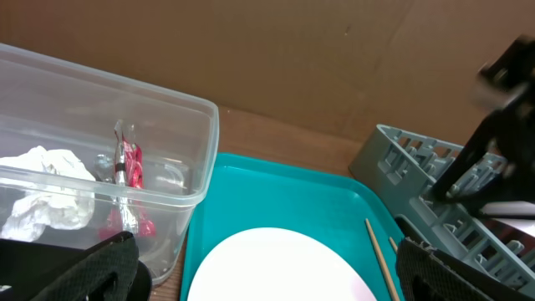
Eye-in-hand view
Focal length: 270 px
- What's the left/right, up/down, in/out move that gets the jaws onto the chopstick at pixel (383, 266)?
- 14.5 cm to the right, 20.7 cm down and 17.1 cm forward.
